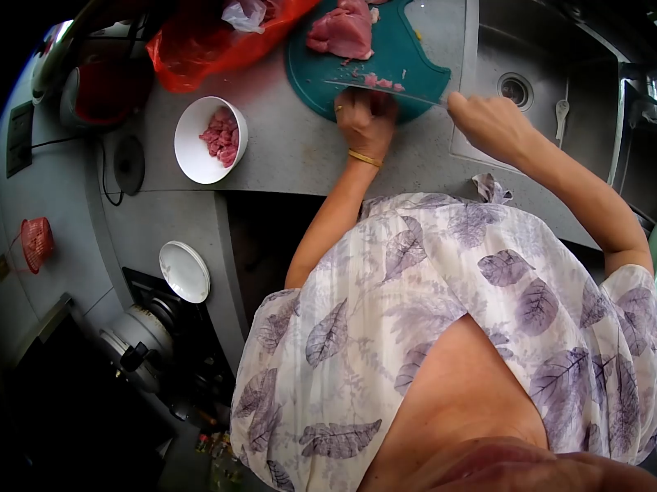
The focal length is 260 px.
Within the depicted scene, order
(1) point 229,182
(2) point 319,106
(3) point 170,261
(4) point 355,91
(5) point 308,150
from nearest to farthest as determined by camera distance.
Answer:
(4) point 355,91 < (2) point 319,106 < (5) point 308,150 < (1) point 229,182 < (3) point 170,261

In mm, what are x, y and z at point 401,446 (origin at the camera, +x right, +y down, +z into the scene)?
(37, 113, 106)

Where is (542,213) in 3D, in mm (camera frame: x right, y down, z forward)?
(408, -74, 361)

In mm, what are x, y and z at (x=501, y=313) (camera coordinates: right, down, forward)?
(120, 46, 142)

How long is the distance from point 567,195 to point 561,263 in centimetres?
10.1

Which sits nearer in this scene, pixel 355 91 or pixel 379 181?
pixel 355 91

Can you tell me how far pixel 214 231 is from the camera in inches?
21.33

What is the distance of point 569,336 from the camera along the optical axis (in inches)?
4.01

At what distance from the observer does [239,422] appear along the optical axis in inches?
6.21

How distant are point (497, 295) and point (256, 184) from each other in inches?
17.31

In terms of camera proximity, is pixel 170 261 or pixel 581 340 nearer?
pixel 581 340

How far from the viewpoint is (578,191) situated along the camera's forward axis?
167 millimetres

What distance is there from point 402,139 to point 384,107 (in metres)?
0.073

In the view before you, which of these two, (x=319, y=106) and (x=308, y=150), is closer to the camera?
(x=319, y=106)

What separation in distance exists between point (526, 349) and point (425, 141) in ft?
1.145

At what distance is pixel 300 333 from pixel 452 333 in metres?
0.113

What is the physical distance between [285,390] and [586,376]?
21.2cm

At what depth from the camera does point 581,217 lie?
0.180 meters

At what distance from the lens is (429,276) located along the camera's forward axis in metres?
0.185

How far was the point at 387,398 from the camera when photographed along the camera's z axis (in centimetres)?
12.8

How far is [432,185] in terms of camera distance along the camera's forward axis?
0.400 m

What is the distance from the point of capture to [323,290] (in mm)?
215

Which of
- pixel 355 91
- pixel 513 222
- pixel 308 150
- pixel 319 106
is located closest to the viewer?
pixel 513 222
